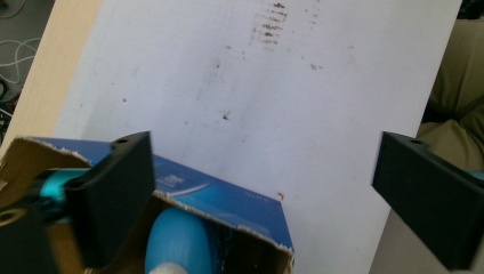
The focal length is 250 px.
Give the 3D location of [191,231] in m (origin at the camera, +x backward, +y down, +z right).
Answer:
(-0.188, 0.072, -0.039)

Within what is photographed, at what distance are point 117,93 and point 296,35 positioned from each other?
0.28 m

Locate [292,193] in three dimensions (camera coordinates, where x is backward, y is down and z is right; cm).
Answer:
(-34.6, 7.9, 7.0)

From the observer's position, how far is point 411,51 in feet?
1.13

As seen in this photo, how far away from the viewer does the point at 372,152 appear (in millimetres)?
341

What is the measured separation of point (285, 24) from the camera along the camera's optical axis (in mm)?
357

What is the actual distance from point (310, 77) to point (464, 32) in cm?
34.1

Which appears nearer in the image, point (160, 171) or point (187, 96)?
point (160, 171)

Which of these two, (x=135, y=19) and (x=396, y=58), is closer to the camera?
(x=396, y=58)

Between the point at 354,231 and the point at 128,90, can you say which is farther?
the point at 128,90

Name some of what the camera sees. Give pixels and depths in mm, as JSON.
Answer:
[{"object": "blue bottle", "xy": [179, 240], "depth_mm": 181}, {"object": "counter", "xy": [39, 86], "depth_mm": 398}, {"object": "stained white sheet", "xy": [257, 90], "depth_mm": 356}, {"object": "open blue carton", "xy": [228, 202], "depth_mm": 243}]

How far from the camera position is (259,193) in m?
0.35

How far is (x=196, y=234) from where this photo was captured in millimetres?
189

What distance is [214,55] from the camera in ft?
1.19

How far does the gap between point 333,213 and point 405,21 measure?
0.947ft

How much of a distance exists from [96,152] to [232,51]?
226 mm

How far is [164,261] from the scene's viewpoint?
172 millimetres

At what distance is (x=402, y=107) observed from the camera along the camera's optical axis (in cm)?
34.1
